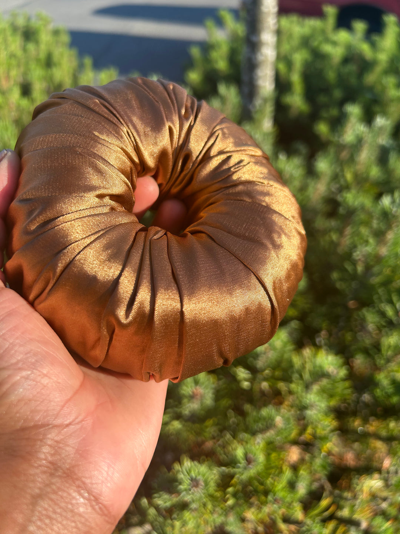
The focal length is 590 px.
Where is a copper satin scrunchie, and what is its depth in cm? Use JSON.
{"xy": [135, 261], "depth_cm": 21.3}
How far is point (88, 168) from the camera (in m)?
0.219
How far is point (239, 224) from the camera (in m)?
0.224
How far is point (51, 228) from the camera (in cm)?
21.0
